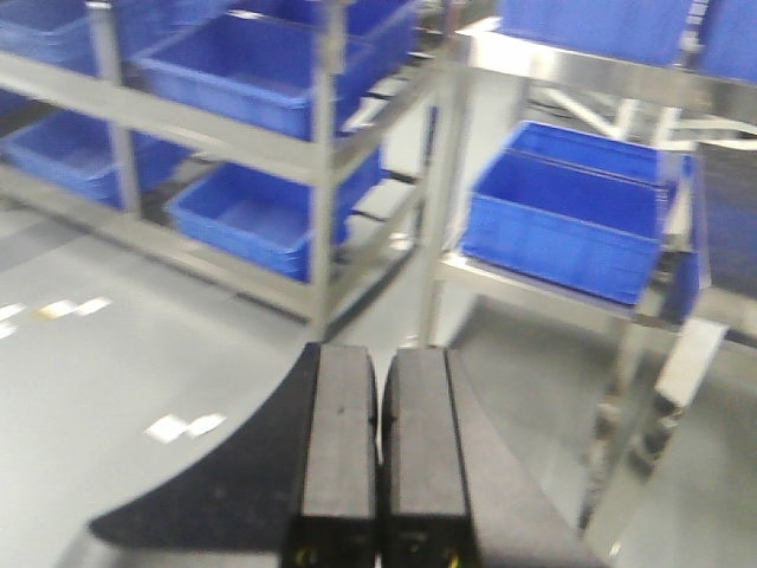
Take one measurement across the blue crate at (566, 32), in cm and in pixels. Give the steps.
True span ≈ 28.6 cm
Endpoints: (503, 32), (681, 32)
Span in the image = 681 − 503 = 178 px
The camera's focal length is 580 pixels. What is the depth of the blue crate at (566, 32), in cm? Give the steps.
Depth = focal length × true span / span in the image = 580 × 28.6 / 178 = 93.2 cm
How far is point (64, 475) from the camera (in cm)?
118.3
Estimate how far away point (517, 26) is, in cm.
104.1
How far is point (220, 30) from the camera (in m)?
1.608
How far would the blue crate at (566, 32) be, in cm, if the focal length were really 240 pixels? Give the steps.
Depth = focal length × true span / span in the image = 240 × 28.6 / 178 = 38.6 cm
